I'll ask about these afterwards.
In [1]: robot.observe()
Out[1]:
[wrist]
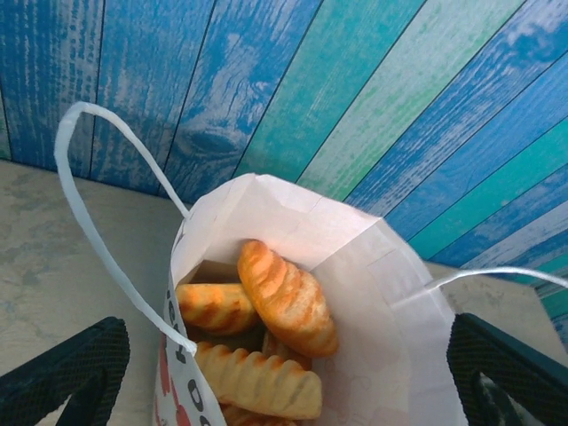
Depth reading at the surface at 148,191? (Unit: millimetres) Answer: 528
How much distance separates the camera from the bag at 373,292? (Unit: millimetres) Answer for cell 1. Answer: 315
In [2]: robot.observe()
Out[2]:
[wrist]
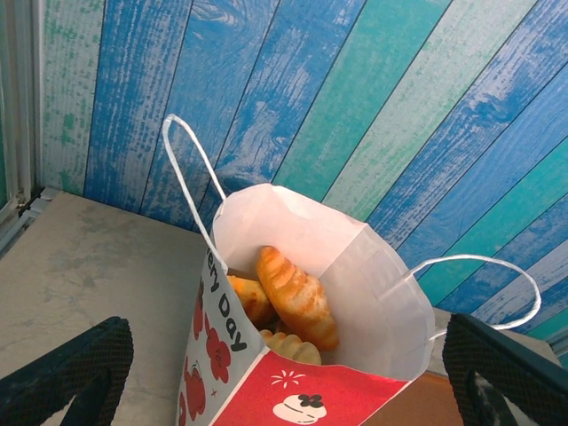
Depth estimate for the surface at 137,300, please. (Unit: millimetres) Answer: 480
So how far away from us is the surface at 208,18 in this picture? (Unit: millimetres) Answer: 424
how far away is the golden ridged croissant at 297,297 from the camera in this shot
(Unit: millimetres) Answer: 371
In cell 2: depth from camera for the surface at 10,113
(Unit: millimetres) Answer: 455
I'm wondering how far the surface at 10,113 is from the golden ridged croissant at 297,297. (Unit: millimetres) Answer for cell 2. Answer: 447
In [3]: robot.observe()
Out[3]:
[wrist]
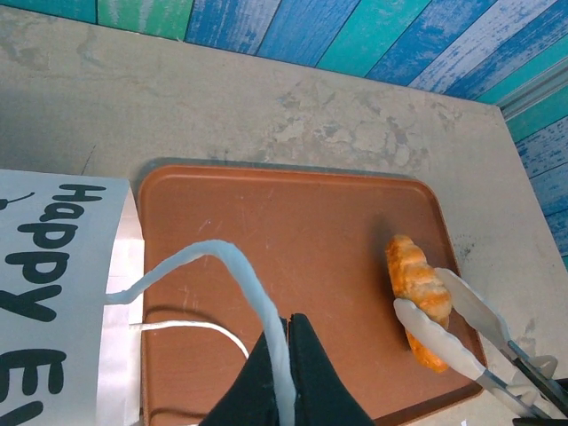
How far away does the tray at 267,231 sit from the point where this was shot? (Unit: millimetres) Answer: 353
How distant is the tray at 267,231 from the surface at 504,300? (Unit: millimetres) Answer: 369
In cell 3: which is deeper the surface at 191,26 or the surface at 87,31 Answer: surface at 191,26
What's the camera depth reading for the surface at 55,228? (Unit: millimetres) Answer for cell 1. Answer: 419
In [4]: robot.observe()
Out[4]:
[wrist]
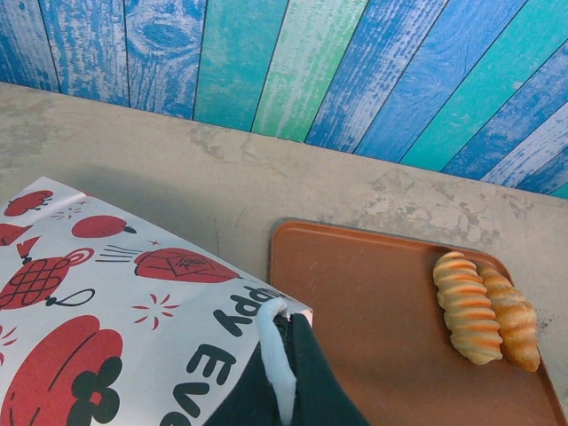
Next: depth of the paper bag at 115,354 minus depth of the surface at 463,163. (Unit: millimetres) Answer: -521
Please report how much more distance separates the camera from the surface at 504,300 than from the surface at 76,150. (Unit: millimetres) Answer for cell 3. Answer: 183
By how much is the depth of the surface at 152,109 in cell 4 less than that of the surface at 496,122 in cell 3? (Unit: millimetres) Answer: 119
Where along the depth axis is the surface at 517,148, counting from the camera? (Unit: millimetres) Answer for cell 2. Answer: 541
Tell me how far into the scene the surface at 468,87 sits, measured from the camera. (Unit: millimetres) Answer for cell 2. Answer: 482
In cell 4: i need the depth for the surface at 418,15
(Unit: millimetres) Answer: 437
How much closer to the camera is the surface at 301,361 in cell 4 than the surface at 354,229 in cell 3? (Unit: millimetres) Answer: 337
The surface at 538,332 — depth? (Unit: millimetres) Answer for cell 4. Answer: 502
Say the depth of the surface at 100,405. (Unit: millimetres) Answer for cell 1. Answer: 83
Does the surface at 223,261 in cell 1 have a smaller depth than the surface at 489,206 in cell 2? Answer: Yes
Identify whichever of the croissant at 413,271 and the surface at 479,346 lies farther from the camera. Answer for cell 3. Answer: surface at 479,346
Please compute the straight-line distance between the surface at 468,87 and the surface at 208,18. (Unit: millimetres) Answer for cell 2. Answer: 361
